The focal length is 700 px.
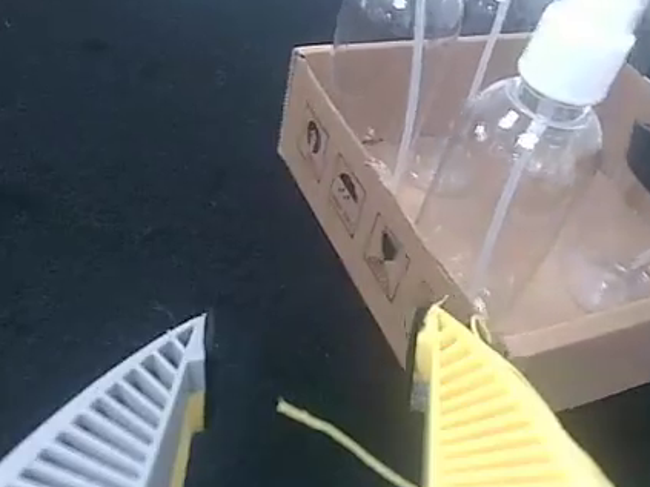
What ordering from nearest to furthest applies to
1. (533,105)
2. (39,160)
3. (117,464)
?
(117,464) → (533,105) → (39,160)

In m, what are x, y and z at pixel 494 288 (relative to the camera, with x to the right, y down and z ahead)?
(0.055, 0.015, 0.233)

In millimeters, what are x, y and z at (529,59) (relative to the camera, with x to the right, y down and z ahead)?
(56, -50, 192)

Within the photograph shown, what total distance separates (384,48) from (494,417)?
18.5cm

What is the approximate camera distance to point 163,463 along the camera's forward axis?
97mm

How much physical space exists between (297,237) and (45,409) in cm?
11.3

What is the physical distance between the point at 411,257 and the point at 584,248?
10.9 centimetres

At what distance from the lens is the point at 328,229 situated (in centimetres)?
27.8

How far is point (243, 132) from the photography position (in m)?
0.314

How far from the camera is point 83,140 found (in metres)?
0.291

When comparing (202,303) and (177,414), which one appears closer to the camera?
(177,414)

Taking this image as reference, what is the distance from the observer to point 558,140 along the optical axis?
199mm

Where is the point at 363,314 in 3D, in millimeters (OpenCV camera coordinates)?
(14, 26, 256)

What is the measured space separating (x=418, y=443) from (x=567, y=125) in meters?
0.106

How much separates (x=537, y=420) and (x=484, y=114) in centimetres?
12.6

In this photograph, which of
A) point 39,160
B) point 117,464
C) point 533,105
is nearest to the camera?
point 117,464

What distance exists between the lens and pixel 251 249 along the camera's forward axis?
268 millimetres

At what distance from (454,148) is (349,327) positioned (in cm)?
7.4

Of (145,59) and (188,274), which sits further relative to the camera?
(145,59)

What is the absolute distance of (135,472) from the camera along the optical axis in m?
0.090

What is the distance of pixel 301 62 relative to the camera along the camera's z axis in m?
0.273

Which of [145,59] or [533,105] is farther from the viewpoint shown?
[145,59]

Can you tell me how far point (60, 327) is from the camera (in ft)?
0.748
